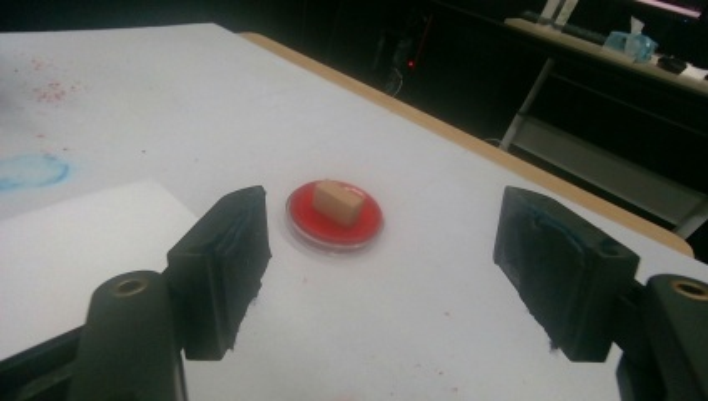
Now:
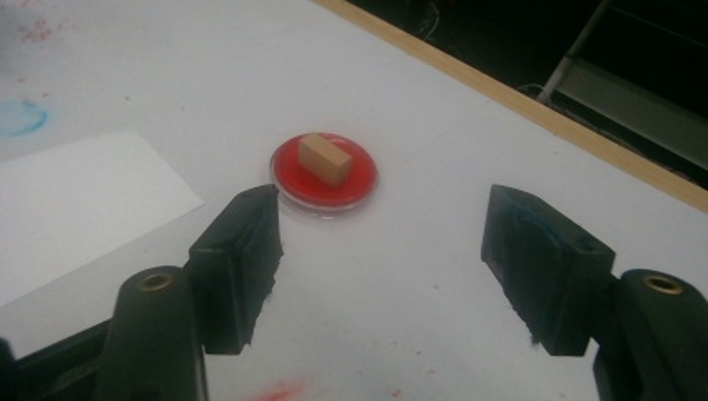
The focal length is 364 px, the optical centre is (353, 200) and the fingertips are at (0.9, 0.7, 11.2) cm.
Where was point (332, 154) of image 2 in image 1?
[346, 196]
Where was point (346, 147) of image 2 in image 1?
[355, 192]
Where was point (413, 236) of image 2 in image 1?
[420, 270]
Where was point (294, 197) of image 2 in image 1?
[311, 237]
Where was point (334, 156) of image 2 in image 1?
[348, 198]
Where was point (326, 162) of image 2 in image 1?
[341, 204]
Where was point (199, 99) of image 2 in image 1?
[211, 152]
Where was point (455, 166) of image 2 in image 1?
[448, 207]
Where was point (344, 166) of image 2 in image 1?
[357, 207]
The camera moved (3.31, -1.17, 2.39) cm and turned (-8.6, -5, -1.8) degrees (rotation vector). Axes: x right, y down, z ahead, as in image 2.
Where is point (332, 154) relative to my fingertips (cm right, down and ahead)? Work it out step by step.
In image 1: (346, 196)
Lens distortion: small
Without the rotation = (346, 196) rotated by (8.6, 5, 1.8) degrees = (379, 141)
Parallax in x = 379 − 332 = 47 px
Pixels from centre = 379 − 353 = 26 px
Depth = (focal length × move right − pixels from centre × move ahead) ÷ parallax = (364 × 3.31 − 26 × 2.39) ÷ 47 = (1204.84 − 62.14) ÷ 47 = 1142.7 ÷ 47 = 24.3 cm
Right of the camera = (x − centre x) × depth ÷ focal length = (332 − 353) × 24.3 ÷ 364 = -1.4 cm
Down from the camera = (y − centre y) × depth ÷ focal length = (154 − 200) × 24.3 ÷ 364 = -3.1 cm
From the fingertips = (right, down, depth) − fingertips = (-1.4, -3.1, 24.3) − (0.9, 0.7, 11.2) = (-2.3, -3.8, 13.1) cm
Would closing now pinch that exact spot? no
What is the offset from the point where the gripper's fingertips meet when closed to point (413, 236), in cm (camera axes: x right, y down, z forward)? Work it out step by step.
In image 1: (420, 270)
Lens distortion: small
Without the rotation = (420, 270) rotated by (8.6, 5, 1.8) degrees = (451, 218)
Parallax in x = 451 − 413 = 38 px
Pixels from centre = 451 − 353 = 98 px
Depth = (focal length × move right − pixels from centre × move ahead) ÷ parallax = (364 × 3.31 − 98 × 2.39) ÷ 38 = (1204.84 − 234.22) ÷ 38 = 970.62 ÷ 38 = 25.5 cm
Right of the camera = (x − centre x) × depth ÷ focal length = (413 − 353) × 25.5 ÷ 364 = 4.2 cm
Down from the camera = (y − centre y) × depth ÷ focal length = (236 − 200) × 25.5 ÷ 364 = 2.5 cm
From the fingertips = (right, down, depth) − fingertips = (4.2, 2.5, 25.5) − (0.9, 0.7, 11.2) = (3.3, 1.8, 14.3) cm
Would closing now pinch that exact spot? no
